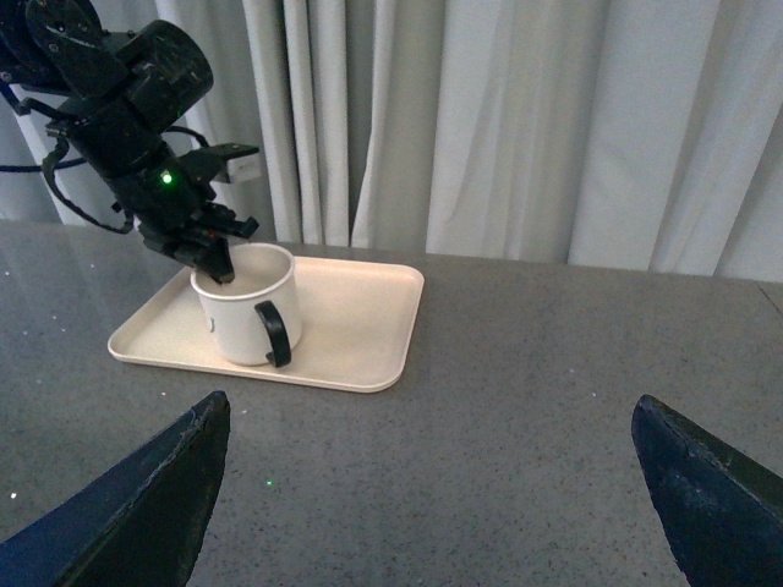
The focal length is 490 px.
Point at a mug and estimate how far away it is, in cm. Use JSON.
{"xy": [253, 317], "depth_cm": 43.6}
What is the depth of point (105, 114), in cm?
32.8
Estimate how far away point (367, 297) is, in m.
0.58
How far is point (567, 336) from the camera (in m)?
0.52
